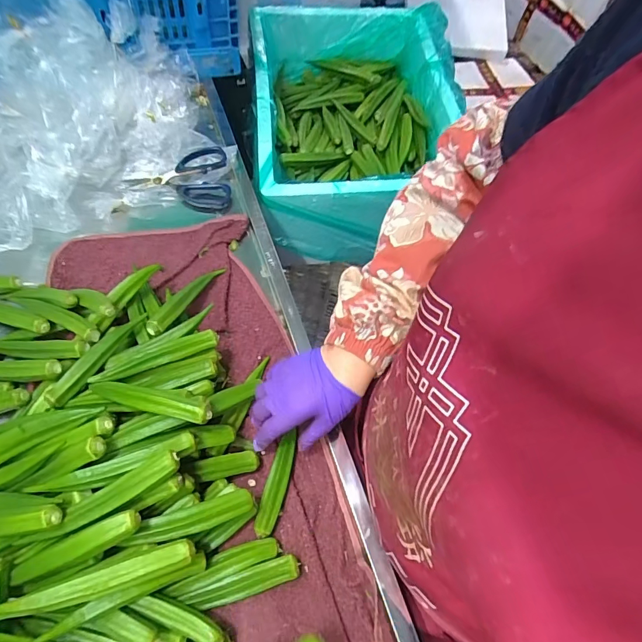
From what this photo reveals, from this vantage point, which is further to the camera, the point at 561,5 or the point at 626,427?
the point at 561,5

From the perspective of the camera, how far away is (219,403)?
0.411 meters

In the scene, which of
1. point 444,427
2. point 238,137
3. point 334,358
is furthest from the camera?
point 238,137

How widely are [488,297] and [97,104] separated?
62.4 centimetres

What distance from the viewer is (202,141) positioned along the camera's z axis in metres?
0.651

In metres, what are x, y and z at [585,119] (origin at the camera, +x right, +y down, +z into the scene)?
(0.123, -0.093, 0.221)

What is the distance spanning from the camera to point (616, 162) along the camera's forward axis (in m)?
0.199

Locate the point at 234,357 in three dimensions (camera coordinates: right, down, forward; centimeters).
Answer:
(-10.7, 4.7, 49.3)

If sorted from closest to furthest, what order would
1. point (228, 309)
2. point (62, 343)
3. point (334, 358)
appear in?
point (334, 358) < point (62, 343) < point (228, 309)

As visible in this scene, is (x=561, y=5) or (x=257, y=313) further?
(x=561, y=5)

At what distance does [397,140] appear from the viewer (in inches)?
33.53

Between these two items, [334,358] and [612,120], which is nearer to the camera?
[612,120]

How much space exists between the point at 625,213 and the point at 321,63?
0.938 metres

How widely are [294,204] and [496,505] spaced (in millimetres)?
573

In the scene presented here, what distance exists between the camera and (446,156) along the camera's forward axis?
387 millimetres

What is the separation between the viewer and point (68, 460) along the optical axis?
344 millimetres

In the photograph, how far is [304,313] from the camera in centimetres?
118.0

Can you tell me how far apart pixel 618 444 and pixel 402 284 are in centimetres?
23.2

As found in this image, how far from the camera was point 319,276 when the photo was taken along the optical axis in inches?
40.60

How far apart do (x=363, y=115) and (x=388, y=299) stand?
2.182 ft

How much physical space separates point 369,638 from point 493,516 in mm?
269

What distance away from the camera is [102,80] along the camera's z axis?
0.608 meters

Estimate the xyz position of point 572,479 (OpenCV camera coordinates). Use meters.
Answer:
(0.095, 0.062, 0.164)
